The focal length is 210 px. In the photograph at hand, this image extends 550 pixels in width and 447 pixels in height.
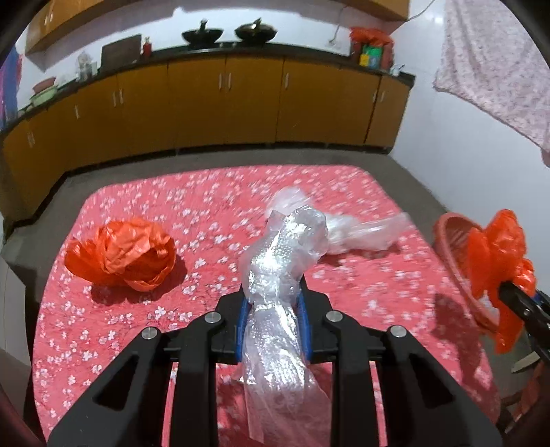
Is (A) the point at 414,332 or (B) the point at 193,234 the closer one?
(A) the point at 414,332

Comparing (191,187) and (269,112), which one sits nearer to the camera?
(191,187)

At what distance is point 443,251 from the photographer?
0.808ft

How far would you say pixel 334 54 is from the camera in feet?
4.820

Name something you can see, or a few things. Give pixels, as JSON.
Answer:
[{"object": "crumpled clear plastic bag", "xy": [357, 230]}]

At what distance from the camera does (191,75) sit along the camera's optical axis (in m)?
1.024

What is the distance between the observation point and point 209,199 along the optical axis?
11.39 inches

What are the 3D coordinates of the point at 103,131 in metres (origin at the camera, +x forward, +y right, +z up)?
(1.060, -1.256, 0.674)

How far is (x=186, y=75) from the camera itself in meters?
1.017

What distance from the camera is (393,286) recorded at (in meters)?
0.207

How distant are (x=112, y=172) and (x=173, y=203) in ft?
4.886

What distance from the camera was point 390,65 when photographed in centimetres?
133.1

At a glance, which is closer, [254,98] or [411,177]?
[254,98]

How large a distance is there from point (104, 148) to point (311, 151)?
1.639 metres

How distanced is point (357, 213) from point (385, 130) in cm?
174.2

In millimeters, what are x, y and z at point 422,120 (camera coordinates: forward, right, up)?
(1281, 1218, 853)

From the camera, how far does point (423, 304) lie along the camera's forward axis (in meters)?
0.188

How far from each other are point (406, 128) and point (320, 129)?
829mm
